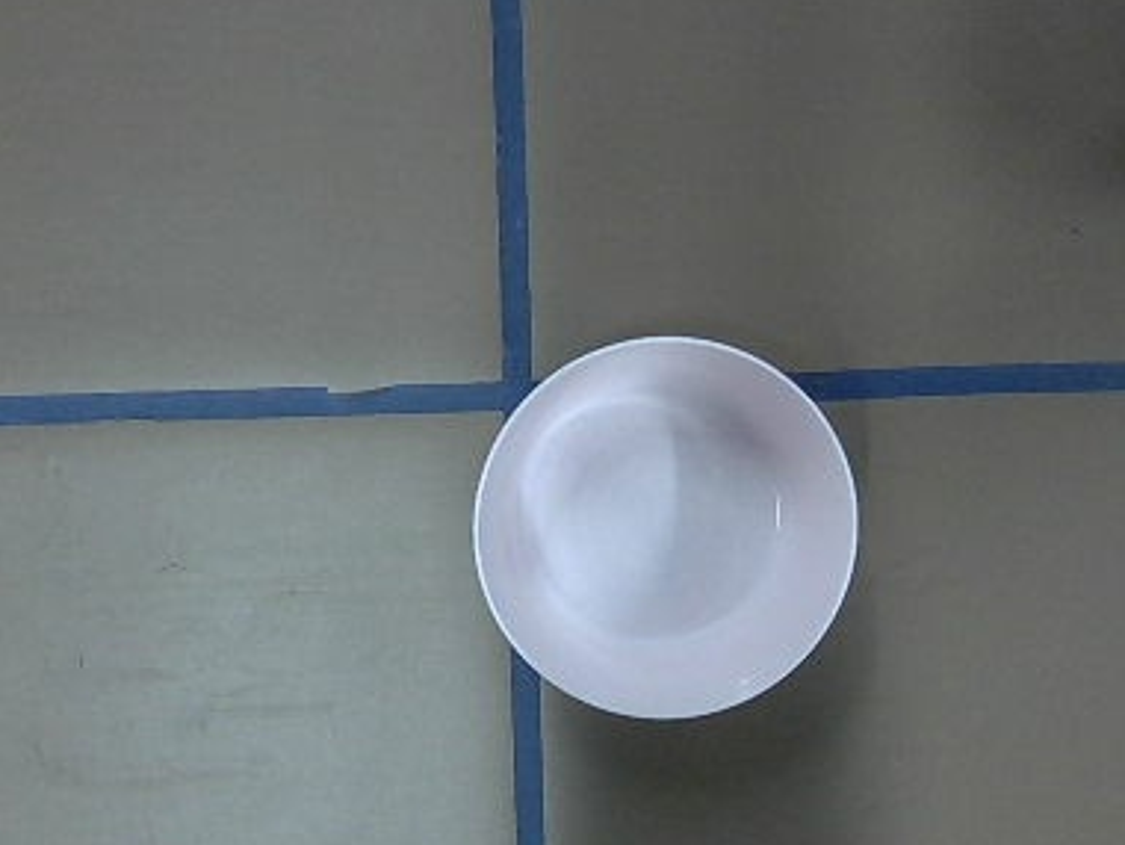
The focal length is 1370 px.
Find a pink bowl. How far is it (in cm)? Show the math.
Pixel: (662, 527)
Edges: (473, 528), (857, 528)
Apparent size = 857 − 473 = 384 px
Real size ≈ 12.2 cm
Distance = focal length × real size / apparent size = 1370 × 12.2 / 384 = 43.5 cm
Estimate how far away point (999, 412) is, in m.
0.47
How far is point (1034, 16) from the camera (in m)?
0.45
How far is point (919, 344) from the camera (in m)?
0.46
